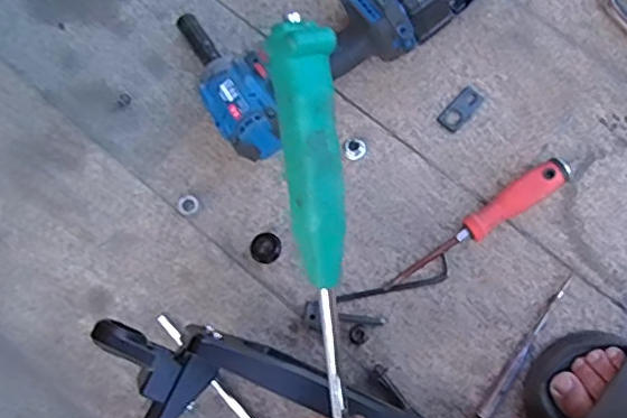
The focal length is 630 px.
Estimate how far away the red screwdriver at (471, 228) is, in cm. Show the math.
Edges: (385, 284), (568, 166)
Actual size across the line of sight ≈ 21.3 cm
Size in the image = √((568 − 385)² + (284 − 166)²) = 218 px
Distance from the camera = focal length × actual size / size in the image = 630 × 21.3 / 218 = 61.6 cm
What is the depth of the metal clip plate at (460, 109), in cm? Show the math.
Edges: (477, 91), (443, 128)
Actual size across the line of sight ≈ 5.3 cm
Size in the image = √((477 − 443)² + (128 − 91)²) = 50 px
Distance from the camera = focal length × actual size / size in the image = 630 × 5.3 / 50 = 66.8 cm
